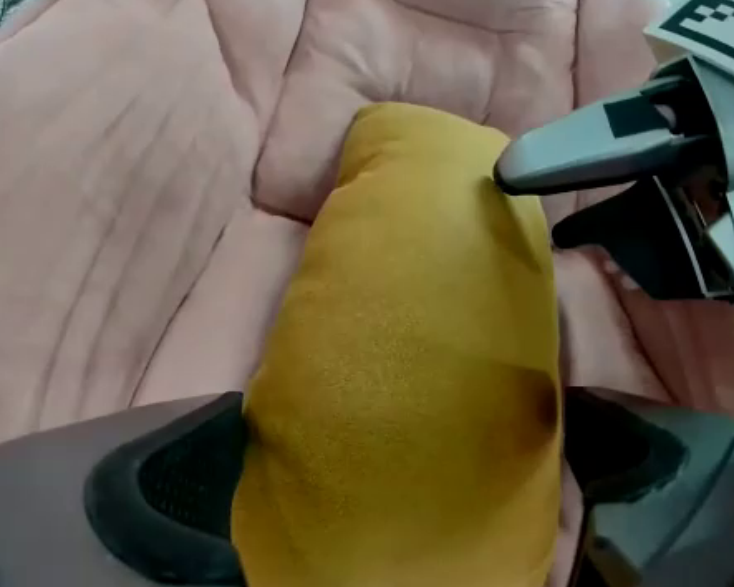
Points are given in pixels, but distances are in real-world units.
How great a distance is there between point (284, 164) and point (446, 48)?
224 millimetres

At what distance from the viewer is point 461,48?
0.194m

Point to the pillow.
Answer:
[413,345]

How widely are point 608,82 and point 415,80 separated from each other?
24.4 centimetres

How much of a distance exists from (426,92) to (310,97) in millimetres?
123

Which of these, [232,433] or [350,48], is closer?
[232,433]

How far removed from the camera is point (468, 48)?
194 mm

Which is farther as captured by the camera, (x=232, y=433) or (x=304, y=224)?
(x=304, y=224)

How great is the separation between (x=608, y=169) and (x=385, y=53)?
9.71 inches

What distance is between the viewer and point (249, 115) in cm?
17.0

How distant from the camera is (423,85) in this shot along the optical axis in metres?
0.211

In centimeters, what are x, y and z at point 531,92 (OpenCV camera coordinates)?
(18.1, -23.4, 19.6)

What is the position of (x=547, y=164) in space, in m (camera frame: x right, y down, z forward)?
(0.075, -0.054, 0.080)

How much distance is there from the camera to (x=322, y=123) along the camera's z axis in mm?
197

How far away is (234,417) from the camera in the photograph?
98 millimetres

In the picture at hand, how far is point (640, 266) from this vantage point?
0.330 ft

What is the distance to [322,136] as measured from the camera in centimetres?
19.8
